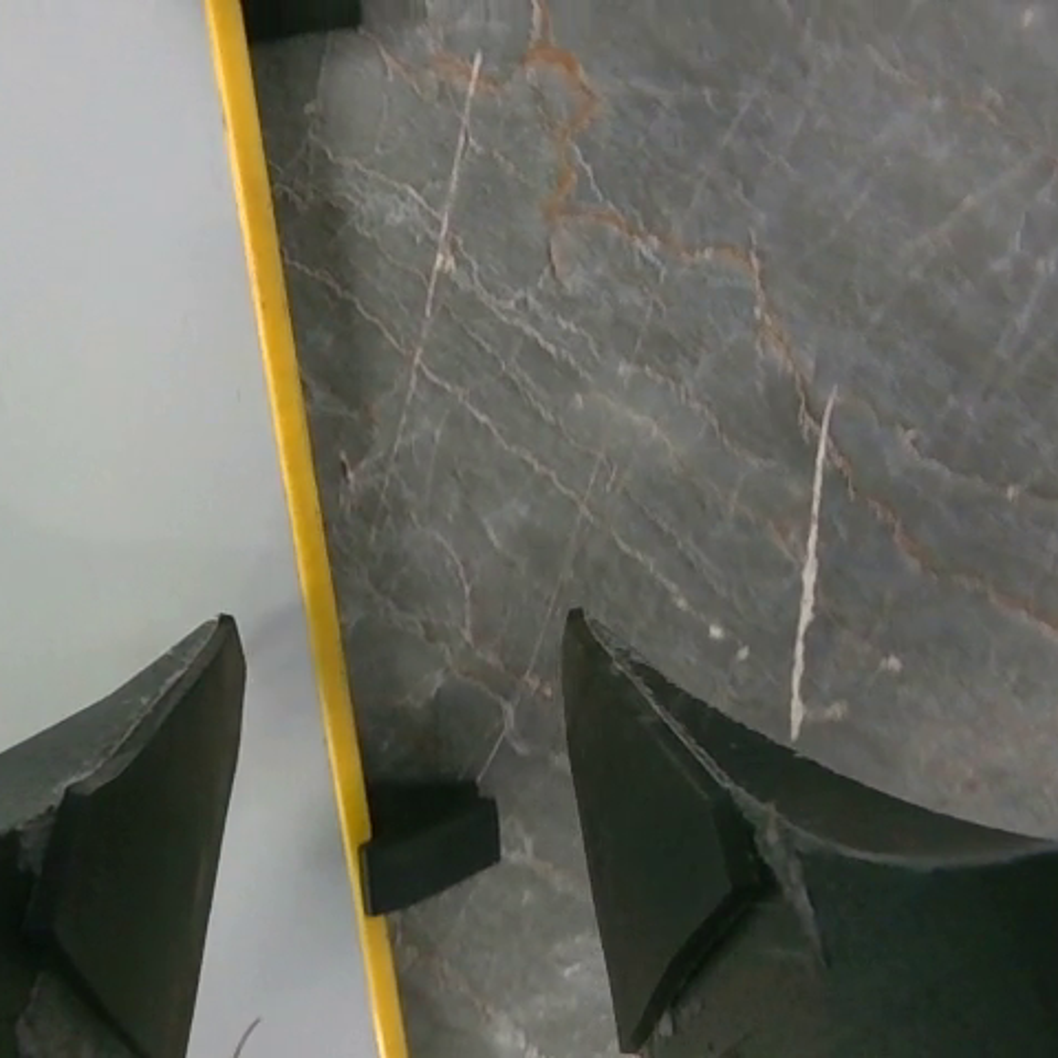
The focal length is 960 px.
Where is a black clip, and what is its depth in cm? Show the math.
Position in the image: (433, 843)
Edge pixels: (364, 846), (499, 846)
Span in the image = 499 - 364 = 135 px
Real span ≈ 2.6 cm
Depth = focal length * real span / span in the image = 960 * 2.6 / 135 = 18.5 cm
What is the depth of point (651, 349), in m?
0.18
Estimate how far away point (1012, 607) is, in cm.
18.3
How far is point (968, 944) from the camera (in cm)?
4.6
